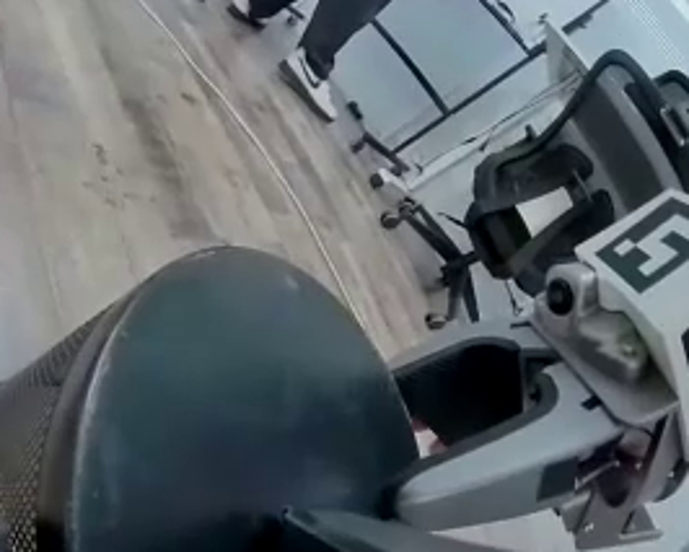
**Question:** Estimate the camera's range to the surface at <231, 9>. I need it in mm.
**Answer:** 1457 millimeters

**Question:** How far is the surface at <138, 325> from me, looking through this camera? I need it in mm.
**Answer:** 98 millimeters

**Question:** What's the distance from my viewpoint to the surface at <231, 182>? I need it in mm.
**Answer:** 729 millimeters

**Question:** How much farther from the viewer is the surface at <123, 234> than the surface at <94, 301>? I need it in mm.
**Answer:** 79 millimeters

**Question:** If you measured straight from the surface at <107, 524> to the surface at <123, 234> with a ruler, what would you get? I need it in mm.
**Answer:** 438 millimeters

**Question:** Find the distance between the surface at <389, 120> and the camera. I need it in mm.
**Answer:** 2145 millimeters

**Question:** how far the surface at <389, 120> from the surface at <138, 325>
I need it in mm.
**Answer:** 2224 millimeters

